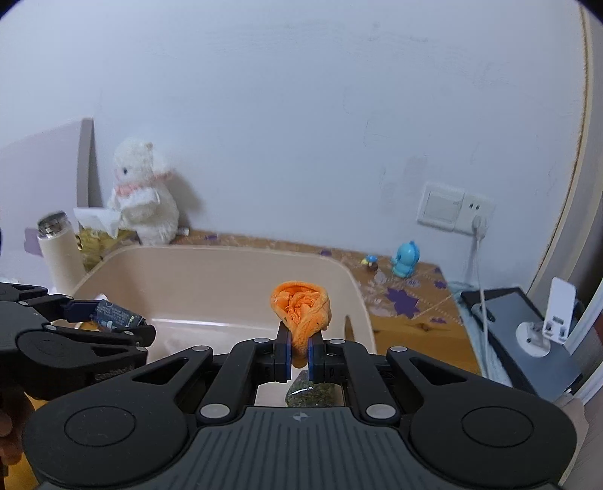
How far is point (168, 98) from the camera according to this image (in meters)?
0.476

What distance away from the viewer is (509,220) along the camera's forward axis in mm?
511

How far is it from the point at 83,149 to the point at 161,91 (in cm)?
26.5

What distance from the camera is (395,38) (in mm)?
368

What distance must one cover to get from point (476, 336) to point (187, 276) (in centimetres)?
52.9

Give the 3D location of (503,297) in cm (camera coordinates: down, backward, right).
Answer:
(7.8, -54.0, 48.4)

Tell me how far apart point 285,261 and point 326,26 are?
435mm

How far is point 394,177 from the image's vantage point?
0.514 meters

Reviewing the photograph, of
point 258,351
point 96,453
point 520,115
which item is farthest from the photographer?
point 520,115

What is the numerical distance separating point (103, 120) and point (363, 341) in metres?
0.742

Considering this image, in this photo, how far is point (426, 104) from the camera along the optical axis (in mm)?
427

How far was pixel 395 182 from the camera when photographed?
0.519m

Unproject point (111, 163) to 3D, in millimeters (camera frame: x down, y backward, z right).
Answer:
(-259, -568, -479)

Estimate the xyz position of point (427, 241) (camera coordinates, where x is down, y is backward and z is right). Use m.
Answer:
(-0.052, -0.572, 0.279)

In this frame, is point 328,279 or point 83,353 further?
point 328,279

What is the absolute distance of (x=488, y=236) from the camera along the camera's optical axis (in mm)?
540

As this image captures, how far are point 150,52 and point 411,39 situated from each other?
534 mm

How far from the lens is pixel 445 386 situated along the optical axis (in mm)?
62

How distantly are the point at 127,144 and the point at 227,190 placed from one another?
0.241 meters

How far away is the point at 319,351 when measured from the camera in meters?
0.101

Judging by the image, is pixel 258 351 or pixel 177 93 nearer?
pixel 258 351

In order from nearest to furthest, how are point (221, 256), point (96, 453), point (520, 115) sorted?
point (96, 453) → point (221, 256) → point (520, 115)

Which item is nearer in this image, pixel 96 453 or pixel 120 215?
pixel 96 453
